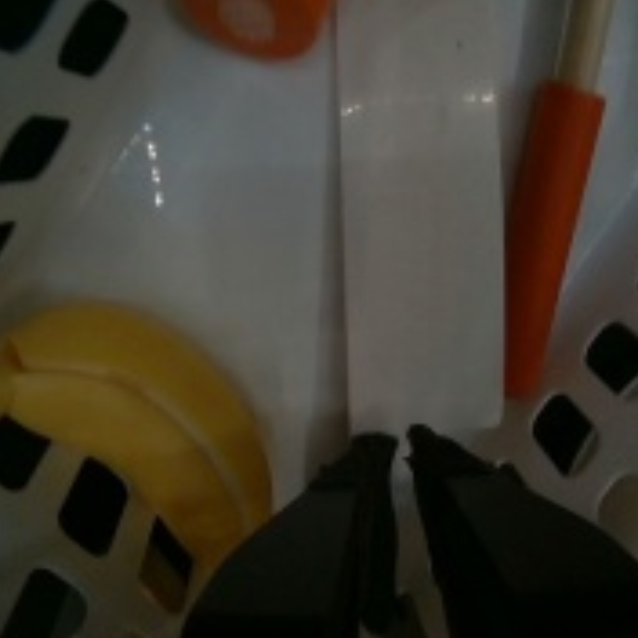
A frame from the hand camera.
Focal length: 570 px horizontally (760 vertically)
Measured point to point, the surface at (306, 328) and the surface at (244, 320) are 1.9 cm apart.
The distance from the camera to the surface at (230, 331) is 17.8 cm.
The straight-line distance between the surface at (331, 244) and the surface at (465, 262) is 4.1 cm.
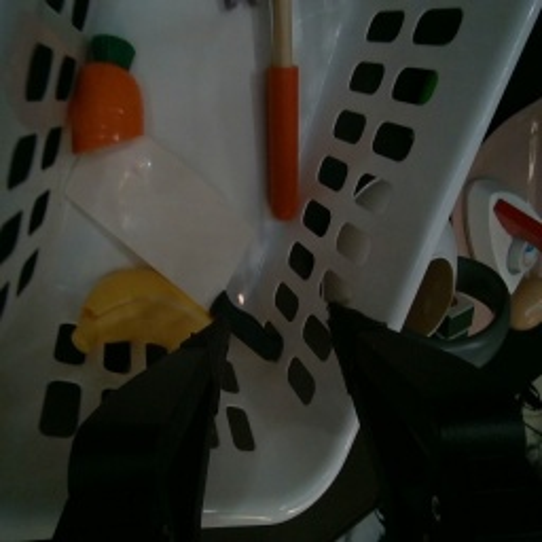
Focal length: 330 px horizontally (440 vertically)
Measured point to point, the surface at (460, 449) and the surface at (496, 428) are 0.9 cm apart.
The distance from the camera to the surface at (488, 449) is 7.1 cm.
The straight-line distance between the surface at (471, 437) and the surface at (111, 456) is 7.7 cm.
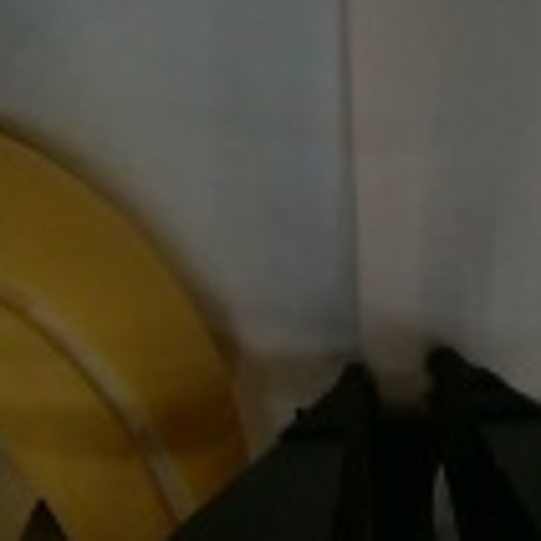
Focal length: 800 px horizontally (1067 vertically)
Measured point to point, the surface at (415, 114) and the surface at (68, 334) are 6.1 cm apart.
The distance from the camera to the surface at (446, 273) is 13.6 cm.
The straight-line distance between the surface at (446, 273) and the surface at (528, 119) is 2.4 cm.
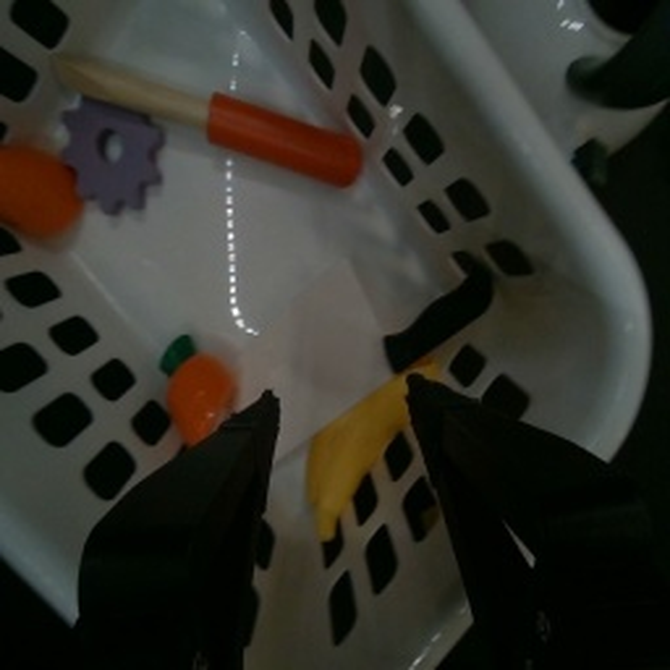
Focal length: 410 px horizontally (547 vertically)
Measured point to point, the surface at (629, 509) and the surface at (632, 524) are 0.2 cm apart.
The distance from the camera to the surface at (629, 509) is 7.2 cm.
